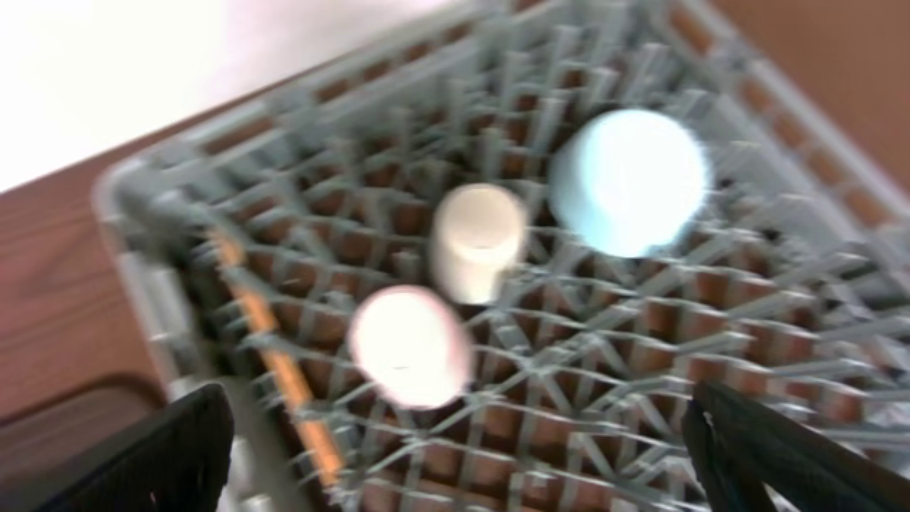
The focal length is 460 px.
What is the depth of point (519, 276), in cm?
38.7
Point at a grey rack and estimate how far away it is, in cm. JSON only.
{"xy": [314, 172], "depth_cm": 42.0}
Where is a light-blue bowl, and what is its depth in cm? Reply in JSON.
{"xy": [630, 169], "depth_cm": 33.2}
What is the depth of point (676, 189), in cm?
32.9
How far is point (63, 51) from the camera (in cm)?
34.3
